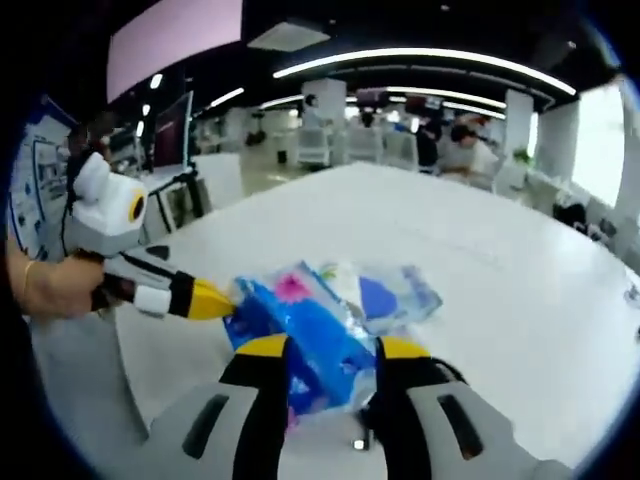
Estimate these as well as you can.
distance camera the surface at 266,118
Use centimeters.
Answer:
495.4
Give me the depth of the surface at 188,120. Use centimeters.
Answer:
42.8
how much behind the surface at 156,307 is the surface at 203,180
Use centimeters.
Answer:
150.3
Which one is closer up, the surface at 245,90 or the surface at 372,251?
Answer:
surface at 372,251
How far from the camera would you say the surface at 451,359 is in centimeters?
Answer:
19.3
